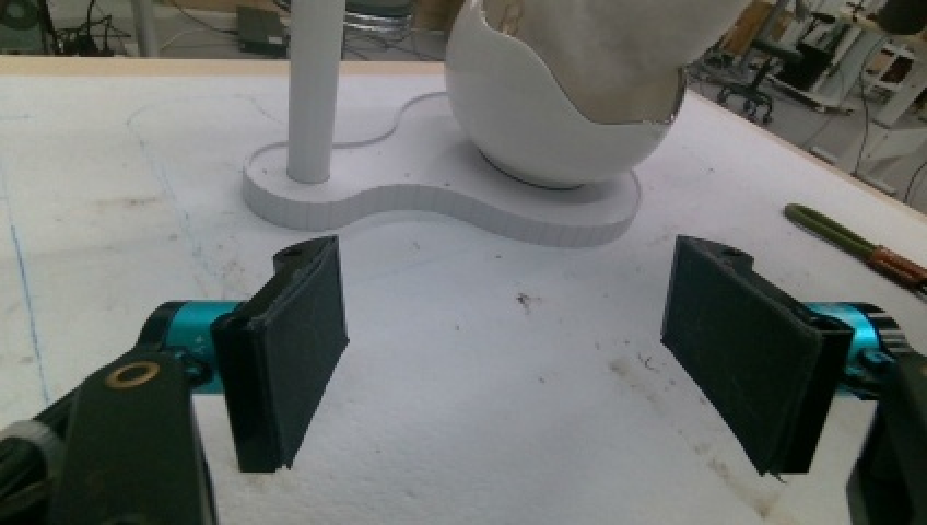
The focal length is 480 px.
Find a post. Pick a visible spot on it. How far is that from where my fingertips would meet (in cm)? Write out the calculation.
Where the fingertips would meet: at (504, 294), depth ≈ 11.4 cm
Post: at (311, 88), depth ≈ 20.2 cm
Ahead = object depth − fingertip depth = 20.2 − 11.4 = 8.8 cm
Right of the fingertips ≈ -7.5 cm
Down from the fingertips ≈ -8.2 cm
Straight-line distance = √(ahead² + right² + down²) = √(8.8² + (-7.5)² + (-8.2)²) = 14.2 cm
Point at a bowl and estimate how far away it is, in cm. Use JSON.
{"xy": [547, 121], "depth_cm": 23.2}
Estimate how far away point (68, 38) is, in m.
1.473
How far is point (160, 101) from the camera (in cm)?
27.5
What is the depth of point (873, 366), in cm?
7.1
